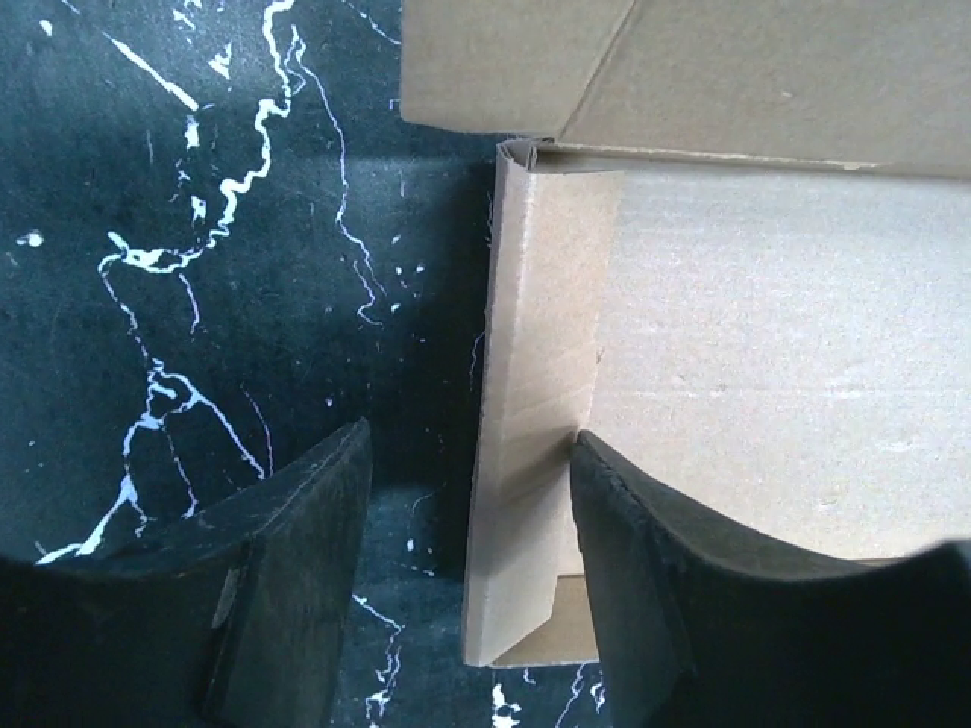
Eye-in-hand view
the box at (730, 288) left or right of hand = right
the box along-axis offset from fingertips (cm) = 3.2
